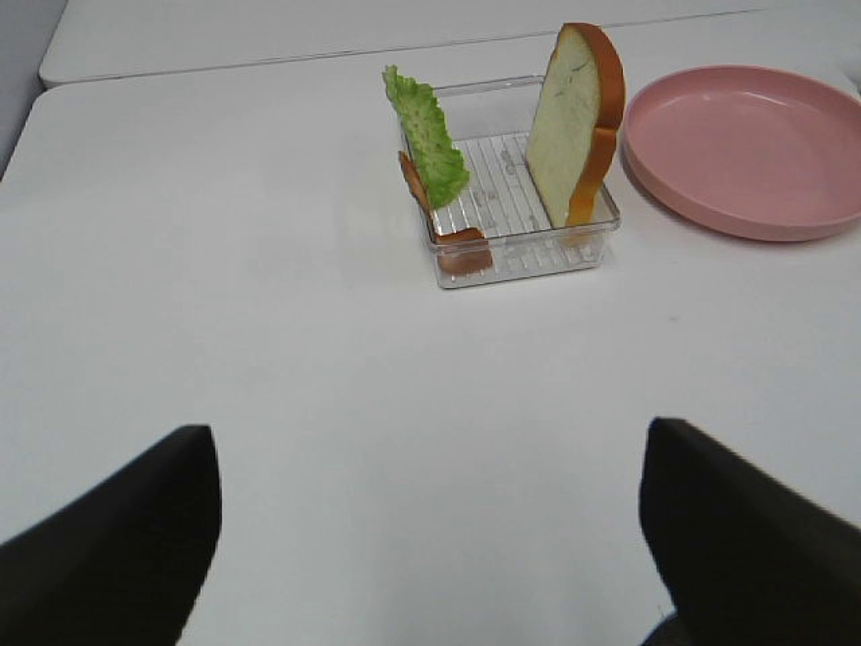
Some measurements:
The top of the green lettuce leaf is 4 inches above the table.
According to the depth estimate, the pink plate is 22 inches from the camera.
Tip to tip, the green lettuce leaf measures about 4 inches.
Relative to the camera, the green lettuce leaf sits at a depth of 20 inches.
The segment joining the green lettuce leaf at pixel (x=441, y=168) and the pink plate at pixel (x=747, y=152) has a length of 11 inches.
